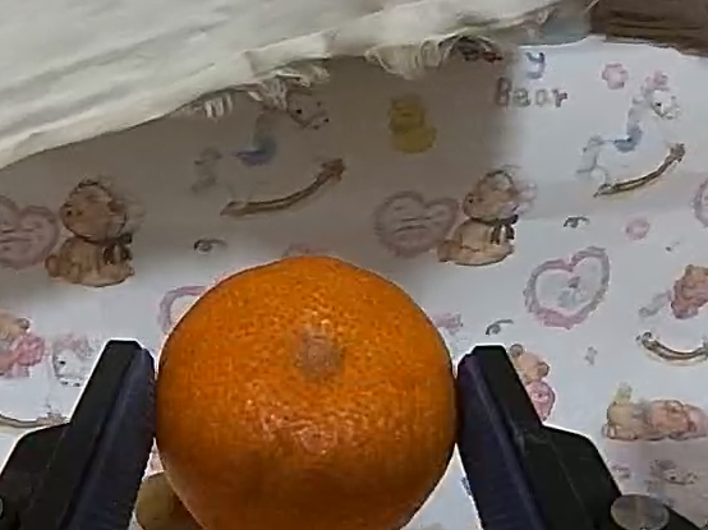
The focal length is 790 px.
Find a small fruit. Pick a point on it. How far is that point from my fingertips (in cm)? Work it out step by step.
Where the fingertips would meet: pixel (296, 362), depth ≈ 13.1 cm
Small fruit: pixel (304, 432), depth ≈ 10.3 cm
Forward = object depth - fingertip depth = 10.3 - 13.1 = -2.8 cm
Right of the fingertips ≈ 0.1 cm
Down from the fingertips ≈ 0.3 cm
Straight-line distance = sqrt(forward^2 + right^2 + down^2) = sqrt((-2.8)^2 + 0.1^2 + 0.3^2) = 2.8 cm
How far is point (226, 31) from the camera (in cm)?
17.1
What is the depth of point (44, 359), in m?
0.250
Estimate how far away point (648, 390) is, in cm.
28.7
